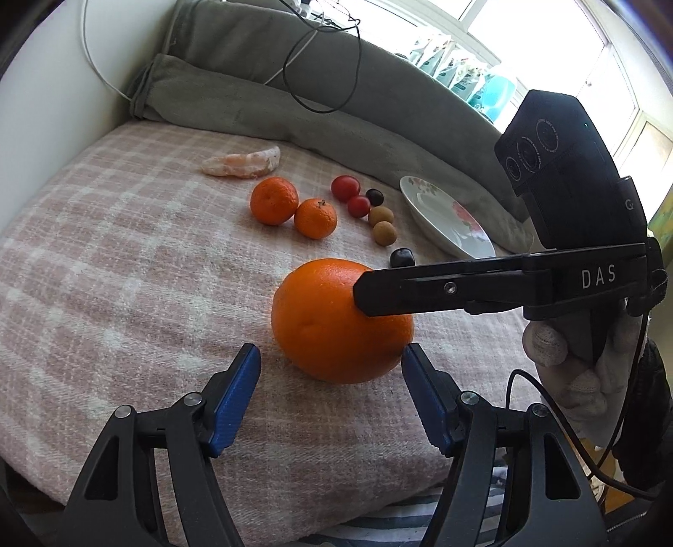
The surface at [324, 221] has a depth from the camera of 8 in.
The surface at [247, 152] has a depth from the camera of 11 in.
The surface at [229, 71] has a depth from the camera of 11 in.
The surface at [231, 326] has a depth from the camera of 6 in.
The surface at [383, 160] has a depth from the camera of 14 in.
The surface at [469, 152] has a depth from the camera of 16 in.
